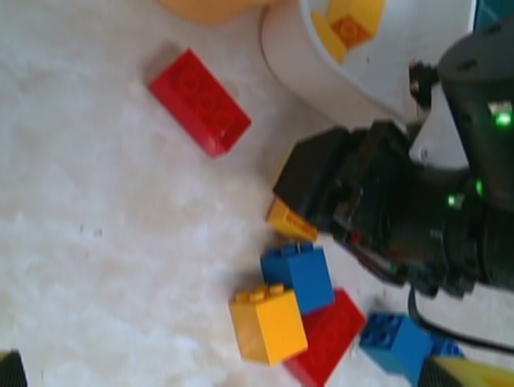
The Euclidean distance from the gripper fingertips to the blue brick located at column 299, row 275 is 24.0 centimetres.
